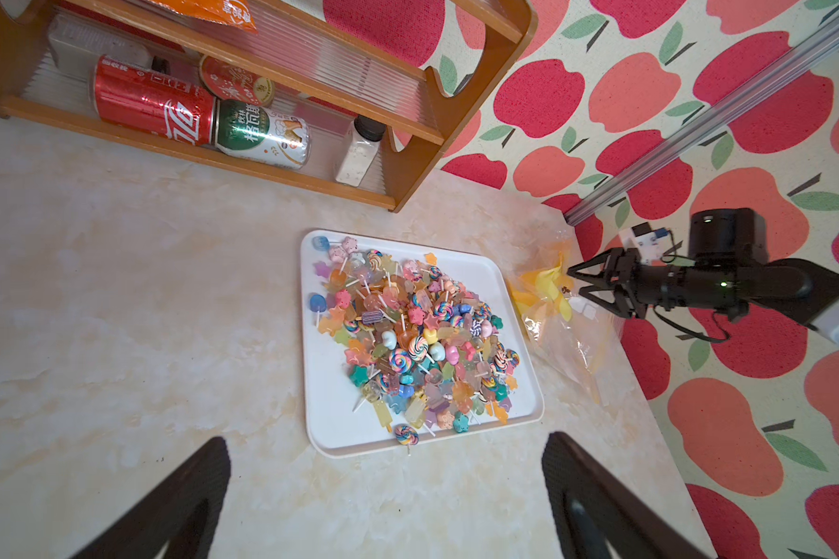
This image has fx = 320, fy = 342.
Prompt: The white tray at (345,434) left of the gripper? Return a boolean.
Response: true

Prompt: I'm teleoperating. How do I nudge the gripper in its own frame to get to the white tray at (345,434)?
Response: 40 mm left; 222 mm down; 175 mm forward

